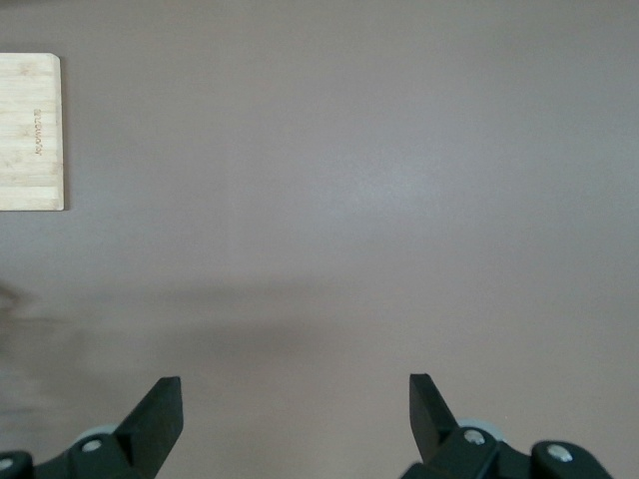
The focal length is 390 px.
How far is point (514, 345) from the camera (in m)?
0.614
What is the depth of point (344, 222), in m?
0.609
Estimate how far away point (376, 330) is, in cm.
61.5
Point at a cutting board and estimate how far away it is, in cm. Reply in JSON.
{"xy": [32, 175], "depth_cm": 59.7}
